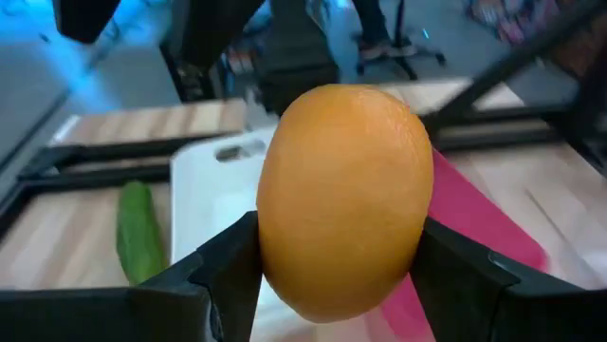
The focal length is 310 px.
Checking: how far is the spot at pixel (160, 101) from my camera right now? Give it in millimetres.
2203 millimetres
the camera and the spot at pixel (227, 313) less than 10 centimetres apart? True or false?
true
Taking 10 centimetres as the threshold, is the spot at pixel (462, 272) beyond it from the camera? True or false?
false
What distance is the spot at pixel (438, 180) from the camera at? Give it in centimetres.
32.4 centimetres
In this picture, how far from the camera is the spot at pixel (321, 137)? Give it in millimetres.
79 millimetres
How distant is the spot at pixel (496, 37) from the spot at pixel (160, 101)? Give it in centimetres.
291.4 centimetres
